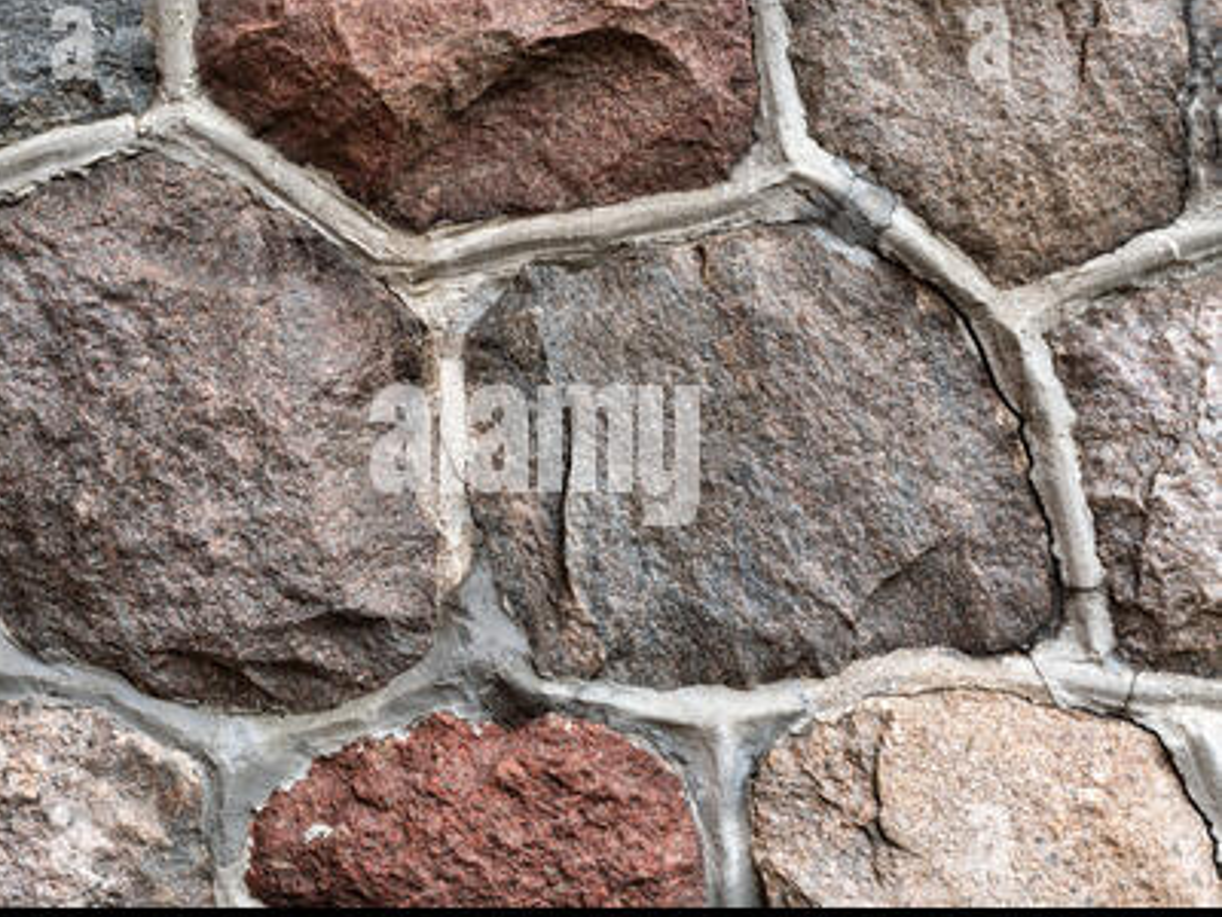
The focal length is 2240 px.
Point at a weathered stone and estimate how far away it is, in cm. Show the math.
Location: (786, 469)
Edge pixels: (475, 389), (1043, 530)
Size in pixels = √((1043 - 475)² + (530 - 389)²) = 585 px
Real size ≈ 30.3 cm
Distance = focal length × real size / size in pixels = 2240 × 30.3 / 585 = 116.0 cm
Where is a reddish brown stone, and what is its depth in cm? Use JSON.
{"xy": [169, 438], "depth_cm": 113.3}
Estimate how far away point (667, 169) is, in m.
1.163
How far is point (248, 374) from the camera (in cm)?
113.8
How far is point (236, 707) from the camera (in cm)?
116.1
